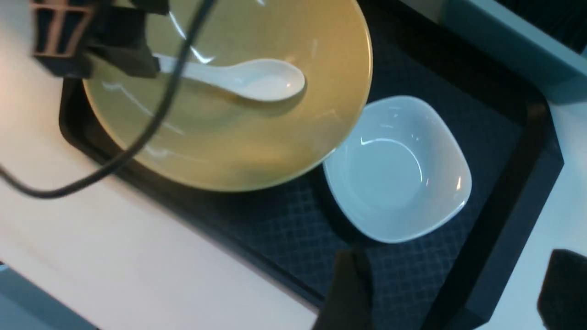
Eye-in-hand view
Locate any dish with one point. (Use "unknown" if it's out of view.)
(x=399, y=169)
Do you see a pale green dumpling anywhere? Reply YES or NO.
NO
